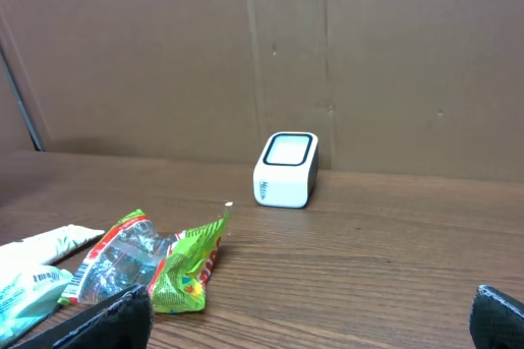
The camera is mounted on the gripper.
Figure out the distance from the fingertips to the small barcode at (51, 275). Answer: ~38.0 cm
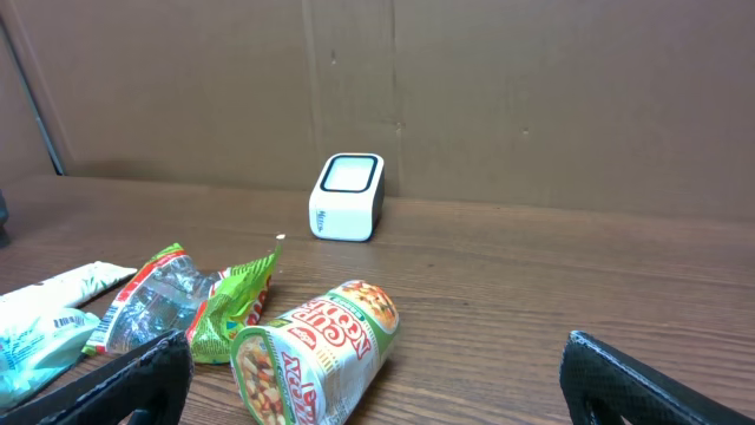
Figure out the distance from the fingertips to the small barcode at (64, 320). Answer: ~38.3 cm
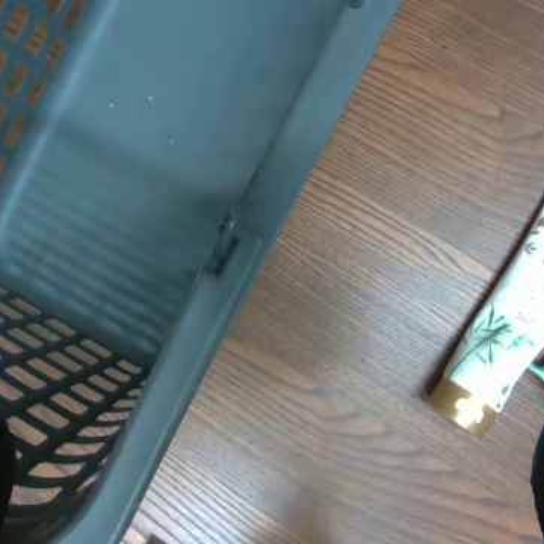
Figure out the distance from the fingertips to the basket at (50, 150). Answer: ~44.7 cm
